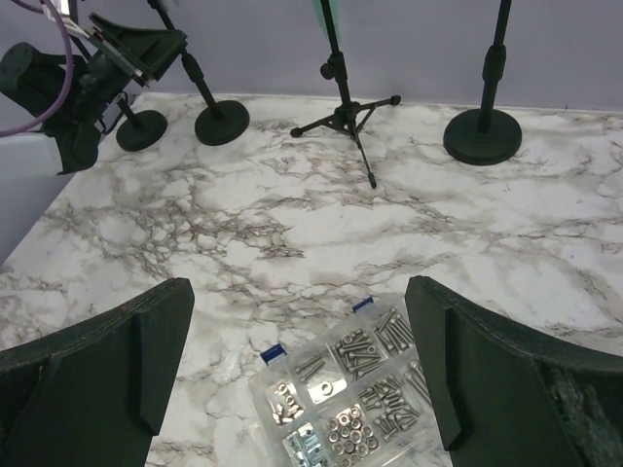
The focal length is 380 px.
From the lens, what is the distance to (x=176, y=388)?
1.574 feet

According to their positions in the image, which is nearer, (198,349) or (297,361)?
(297,361)

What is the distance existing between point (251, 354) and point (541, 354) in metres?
0.45

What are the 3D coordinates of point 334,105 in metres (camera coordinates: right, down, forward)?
(0.037, -0.240, 0.703)

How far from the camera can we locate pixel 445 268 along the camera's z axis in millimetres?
483

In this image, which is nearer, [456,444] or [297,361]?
[456,444]

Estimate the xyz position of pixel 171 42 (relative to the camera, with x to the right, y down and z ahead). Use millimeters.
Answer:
(-212, -288, 563)

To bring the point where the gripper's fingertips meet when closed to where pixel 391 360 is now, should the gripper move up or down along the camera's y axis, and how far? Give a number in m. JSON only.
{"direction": "down", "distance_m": 0.120}

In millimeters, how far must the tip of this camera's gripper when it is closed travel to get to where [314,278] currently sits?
372

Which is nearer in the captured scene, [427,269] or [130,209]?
[427,269]

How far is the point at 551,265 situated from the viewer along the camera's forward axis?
0.45 meters

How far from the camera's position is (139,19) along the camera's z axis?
2.396 feet

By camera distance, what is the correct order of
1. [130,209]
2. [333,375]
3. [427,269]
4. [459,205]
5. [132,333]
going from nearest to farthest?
[132,333]
[333,375]
[427,269]
[459,205]
[130,209]

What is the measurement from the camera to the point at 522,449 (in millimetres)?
71

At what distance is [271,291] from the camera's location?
523mm

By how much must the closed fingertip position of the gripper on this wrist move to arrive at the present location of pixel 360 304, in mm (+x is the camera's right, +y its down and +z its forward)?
(59, 59, 290)

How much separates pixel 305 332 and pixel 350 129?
32.8cm

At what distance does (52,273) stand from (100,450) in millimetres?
680

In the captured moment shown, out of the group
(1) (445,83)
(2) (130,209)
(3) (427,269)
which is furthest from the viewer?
(2) (130,209)

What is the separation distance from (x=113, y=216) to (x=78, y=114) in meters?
0.22

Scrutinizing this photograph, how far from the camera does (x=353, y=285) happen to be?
500 millimetres

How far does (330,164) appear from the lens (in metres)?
0.62

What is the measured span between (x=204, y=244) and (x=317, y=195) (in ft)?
0.63

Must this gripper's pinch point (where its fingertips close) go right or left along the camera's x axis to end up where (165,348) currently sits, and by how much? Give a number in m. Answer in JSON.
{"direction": "left", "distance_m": 0.041}

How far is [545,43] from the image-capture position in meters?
0.52

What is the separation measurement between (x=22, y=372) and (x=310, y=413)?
39.9 cm

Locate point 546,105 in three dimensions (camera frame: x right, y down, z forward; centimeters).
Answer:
(36.0, -20.2, 58.6)
